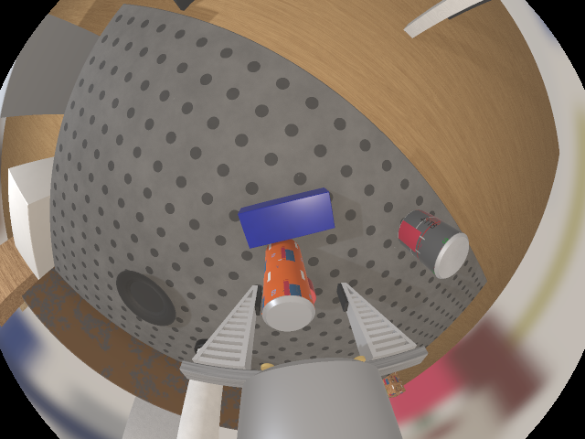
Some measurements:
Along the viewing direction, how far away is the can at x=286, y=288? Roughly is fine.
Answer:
It's roughly 18 cm from the lens.
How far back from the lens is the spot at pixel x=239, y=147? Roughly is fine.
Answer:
24 cm or so.
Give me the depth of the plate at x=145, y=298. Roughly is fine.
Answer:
I'd estimate 32 cm.
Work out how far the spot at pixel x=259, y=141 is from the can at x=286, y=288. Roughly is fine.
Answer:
They're about 18 cm apart.
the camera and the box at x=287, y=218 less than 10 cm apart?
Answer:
nope
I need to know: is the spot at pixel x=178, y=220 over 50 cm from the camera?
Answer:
nope
